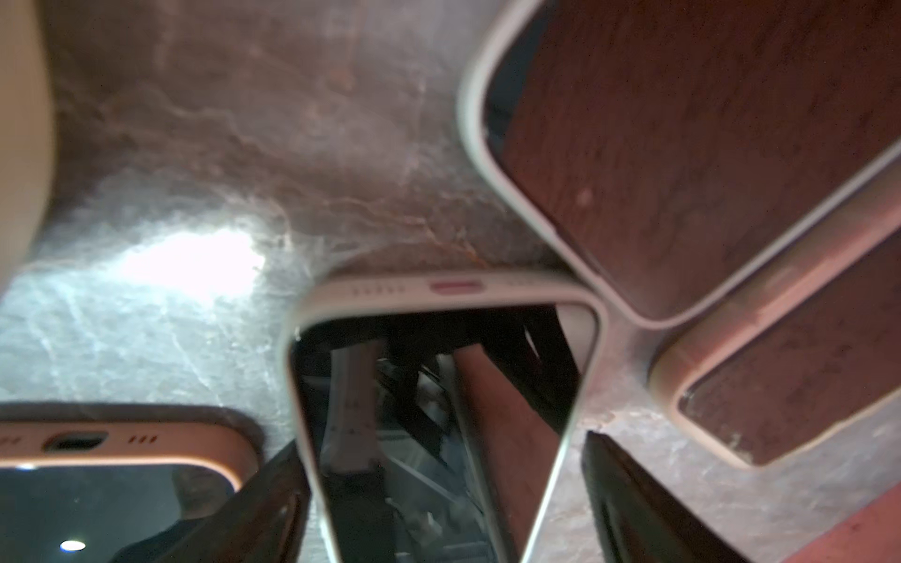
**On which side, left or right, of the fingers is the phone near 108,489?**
left

